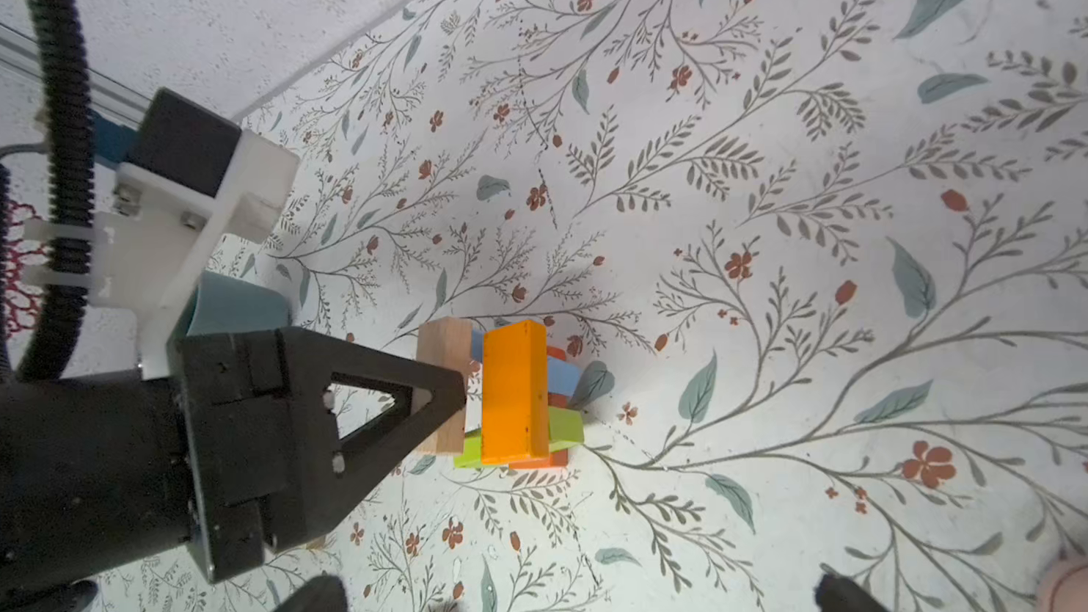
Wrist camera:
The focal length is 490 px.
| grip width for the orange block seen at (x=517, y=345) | 3 cm |
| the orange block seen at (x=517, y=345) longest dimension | 6 cm |
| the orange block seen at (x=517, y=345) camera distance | 22 cm |
